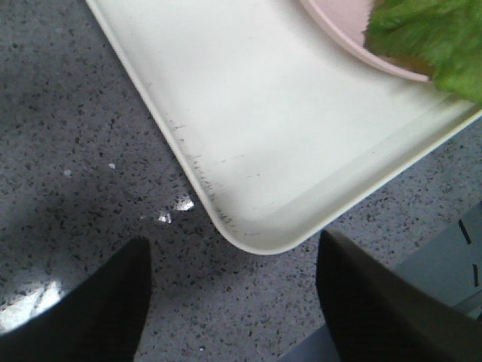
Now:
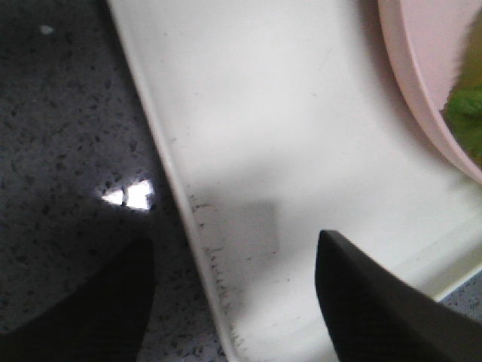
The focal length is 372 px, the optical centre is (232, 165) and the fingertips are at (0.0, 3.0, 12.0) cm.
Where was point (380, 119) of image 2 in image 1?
[311, 47]
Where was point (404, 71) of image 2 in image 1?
[313, 12]
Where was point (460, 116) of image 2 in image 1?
[382, 32]
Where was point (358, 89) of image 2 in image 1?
[286, 27]
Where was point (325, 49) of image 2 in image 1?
[252, 4]
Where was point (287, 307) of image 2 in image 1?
[262, 195]
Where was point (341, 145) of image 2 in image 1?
[282, 71]
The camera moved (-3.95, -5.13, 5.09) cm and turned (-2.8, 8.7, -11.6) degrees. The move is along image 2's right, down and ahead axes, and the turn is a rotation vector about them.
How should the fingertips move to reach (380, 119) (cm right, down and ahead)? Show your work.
In image 1: (311, 47)
Lens distortion: small
Corrected for the turn = (311, 47) rotated by (2.8, -8.7, 11.6) degrees = (278, 43)
Disparity in x = 278 - 380 = -102 px
Pixels from centre = 278 - 232 = 46 px
Depth = (focal length * move right - pixels from centre * move ahead) / disparity = (372 * (-3.95) - 46 * 5.09) / (-102) = (-1469.4 - 234.14) / (-102) = -1703.54 / (-102) = 16.7 cm
Right of the camera = (x - centre x) * depth / focal length = (380 - 232) * 16.7 / 372 = 6.6 cm
Down from the camera = (y - centre y) * depth / focal length = (119 - 165) * 16.7 / 372 = -2.1 cm
Offset = (right, down, depth) - fingertips = (6.6, -2.1, 16.7) - (0.0, 3.0, 12.0) = (6.6, -5.1, 4.7) cm
Between the fingers? no
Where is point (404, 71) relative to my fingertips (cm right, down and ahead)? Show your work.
In image 1: (313, 12)
Lens distortion: small
Corrected for the turn = (313, 12) rotated by (2.8, -8.7, 11.6) degrees = (287, 9)
Disparity in x = 287 - 404 = -117 px
Pixels from centre = 287 - 232 = 55 px
Depth = (focal length * move right - pixels from centre * move ahead) / disparity = (372 * (-3.95) - 55 * 5.09) / (-117) = (-1469.4 - 279.95) / (-117) = -1749.35 / (-117) = 15.0 cm
Right of the camera = (x - centre x) * depth / focal length = (404 - 232) * 15.0 / 372 = 6.9 cm
Down from the camera = (y - centre y) * depth / focal length = (71 - 165) * 15.0 / 372 = -3.8 cm
Offset = (right, down, depth) - fingertips = (6.9, -3.8, 15.0) - (0.0, 3.0, 12.0) = (6.9, -6.8, 3.0) cm
Between the fingers? no
